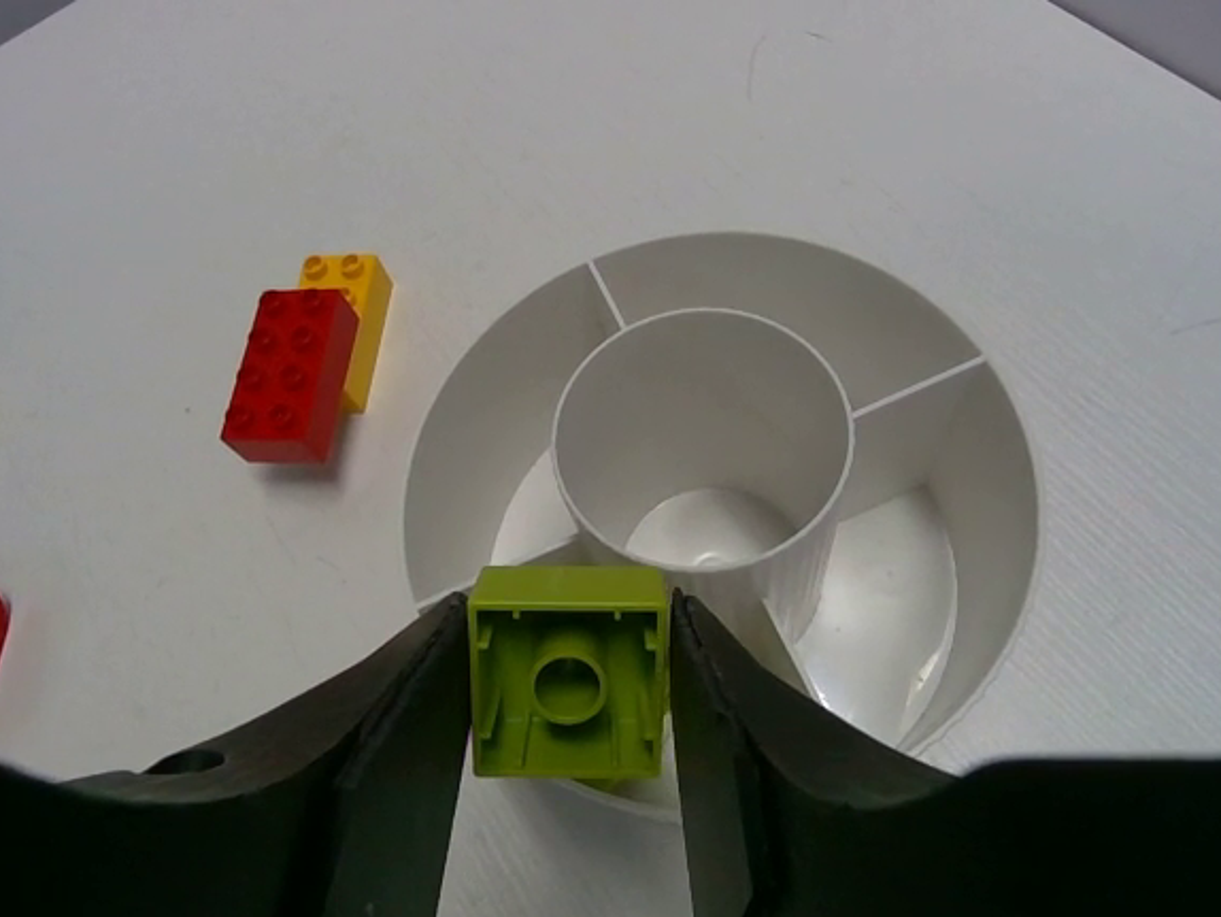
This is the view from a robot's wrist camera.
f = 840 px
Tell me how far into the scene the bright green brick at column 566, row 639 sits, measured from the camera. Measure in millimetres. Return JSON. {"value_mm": 137}
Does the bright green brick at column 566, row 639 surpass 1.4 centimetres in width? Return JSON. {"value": true}
